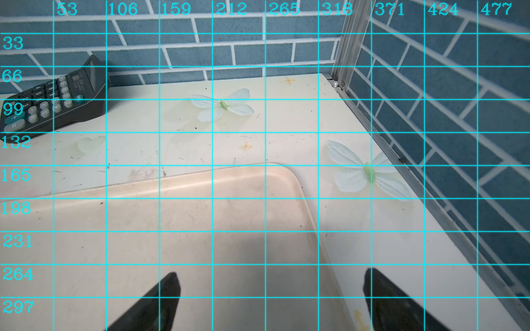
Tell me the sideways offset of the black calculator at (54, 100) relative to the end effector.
12.1 inches to the left
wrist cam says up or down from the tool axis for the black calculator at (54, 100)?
up
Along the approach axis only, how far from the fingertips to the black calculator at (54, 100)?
8.9 inches
